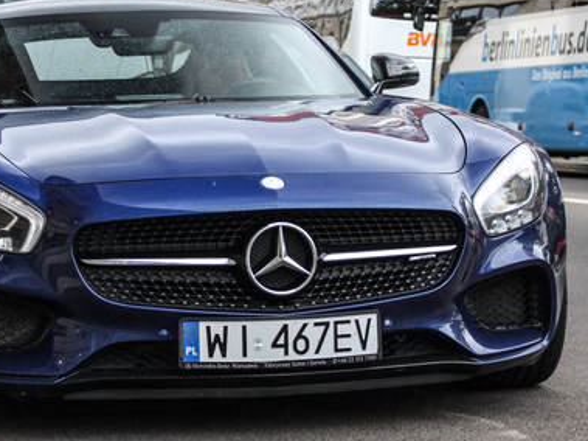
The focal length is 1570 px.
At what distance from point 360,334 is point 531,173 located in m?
0.84

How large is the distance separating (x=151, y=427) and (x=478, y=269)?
3.50 ft

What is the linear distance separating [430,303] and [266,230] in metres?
0.54

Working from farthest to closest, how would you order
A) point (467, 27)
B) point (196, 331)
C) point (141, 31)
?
point (467, 27) → point (141, 31) → point (196, 331)

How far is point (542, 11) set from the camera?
23.9m

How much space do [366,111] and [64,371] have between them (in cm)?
159

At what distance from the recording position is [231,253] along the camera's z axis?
4.38 m

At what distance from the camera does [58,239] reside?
14.2ft

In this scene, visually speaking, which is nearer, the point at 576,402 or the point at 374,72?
the point at 576,402

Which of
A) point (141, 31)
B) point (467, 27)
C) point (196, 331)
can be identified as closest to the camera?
point (196, 331)

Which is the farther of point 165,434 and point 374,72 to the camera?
point 374,72

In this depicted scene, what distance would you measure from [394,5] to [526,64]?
7720mm

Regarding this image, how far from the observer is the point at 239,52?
5939 millimetres

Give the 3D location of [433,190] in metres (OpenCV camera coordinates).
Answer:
(0.41, -0.09, 4.60)

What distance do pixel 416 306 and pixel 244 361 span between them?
53cm

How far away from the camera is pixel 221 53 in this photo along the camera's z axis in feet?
19.3

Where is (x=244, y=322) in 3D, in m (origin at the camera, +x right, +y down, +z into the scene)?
(-0.14, 0.28, 4.37)

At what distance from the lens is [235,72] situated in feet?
19.0

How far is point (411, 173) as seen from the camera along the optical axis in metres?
4.63

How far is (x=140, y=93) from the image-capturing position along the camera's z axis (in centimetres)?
558

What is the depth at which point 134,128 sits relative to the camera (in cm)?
489

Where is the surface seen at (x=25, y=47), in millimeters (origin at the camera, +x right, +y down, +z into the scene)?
(-1007, -650, 5865)

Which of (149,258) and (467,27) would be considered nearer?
(149,258)
